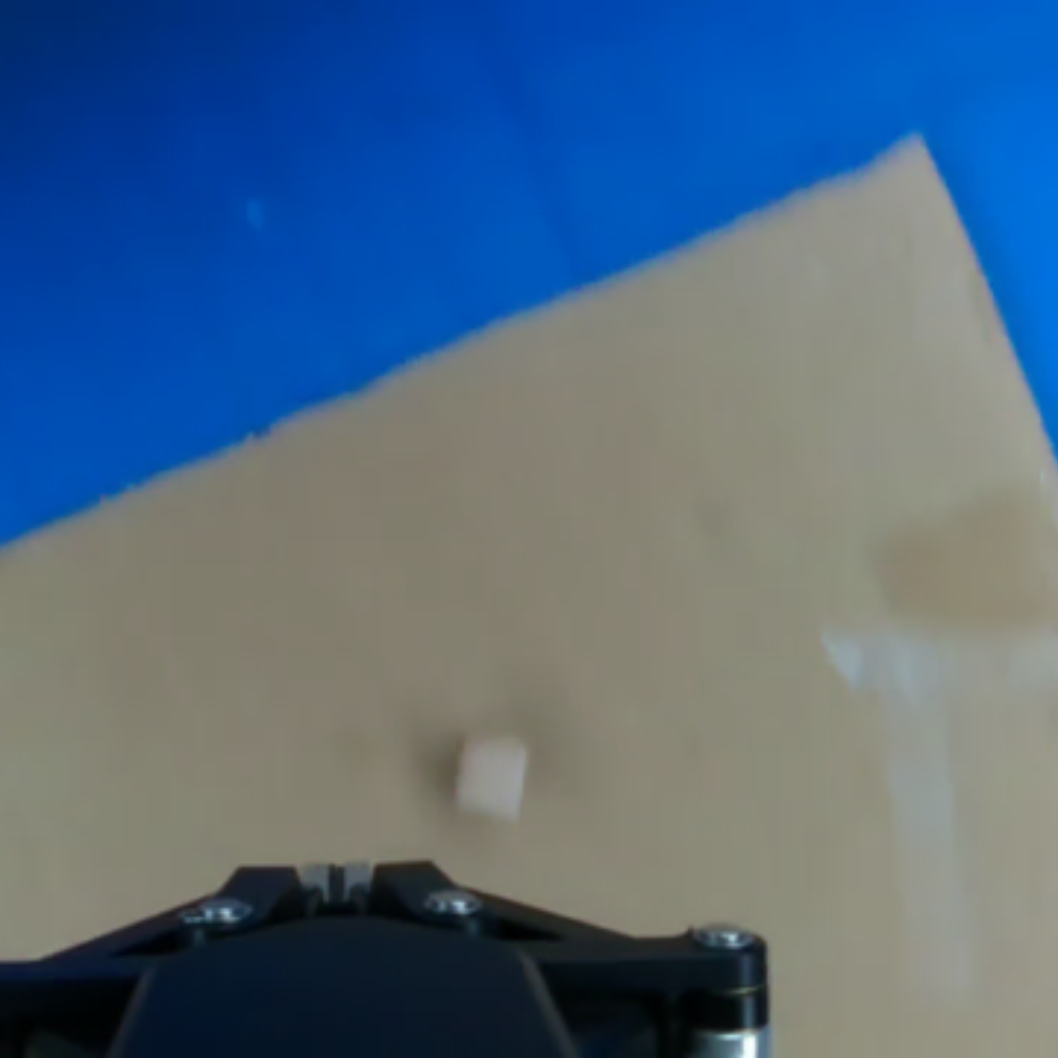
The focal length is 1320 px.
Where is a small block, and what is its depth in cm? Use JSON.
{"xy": [492, 771], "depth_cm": 43.1}
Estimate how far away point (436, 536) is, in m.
0.434
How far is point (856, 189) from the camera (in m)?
0.434
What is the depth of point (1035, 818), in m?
0.426
